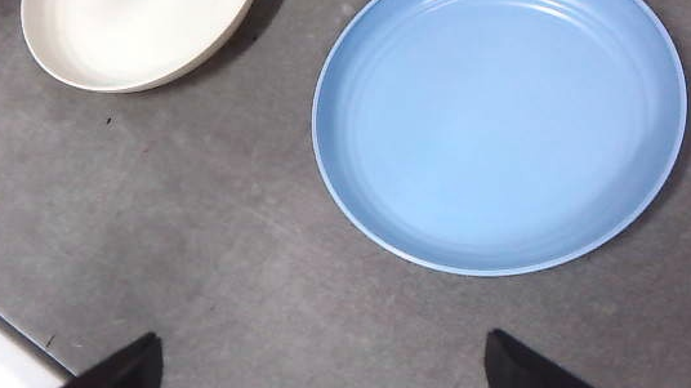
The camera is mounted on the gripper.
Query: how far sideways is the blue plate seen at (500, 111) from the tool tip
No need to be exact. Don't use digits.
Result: Ten centimetres right.
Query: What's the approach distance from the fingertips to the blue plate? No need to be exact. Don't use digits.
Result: Twenty-four centimetres.
